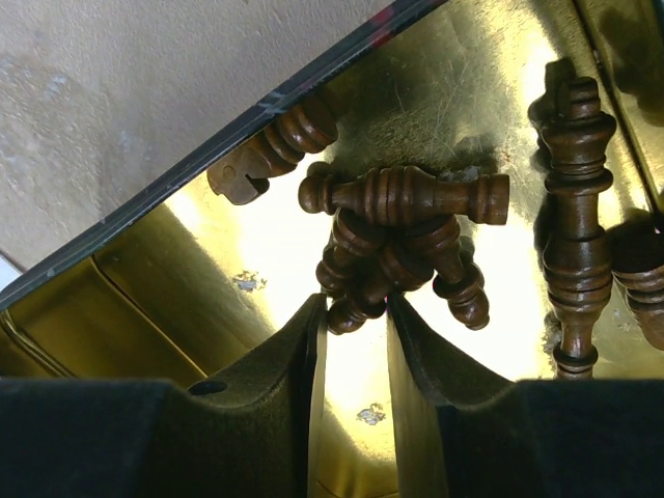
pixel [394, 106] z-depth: 122 millimeters.
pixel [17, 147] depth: 155 millimeters.
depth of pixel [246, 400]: 65 millimeters.
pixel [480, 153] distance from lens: 124 millimeters.
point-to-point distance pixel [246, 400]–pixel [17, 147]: 139 millimeters.
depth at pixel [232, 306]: 167 millimeters.
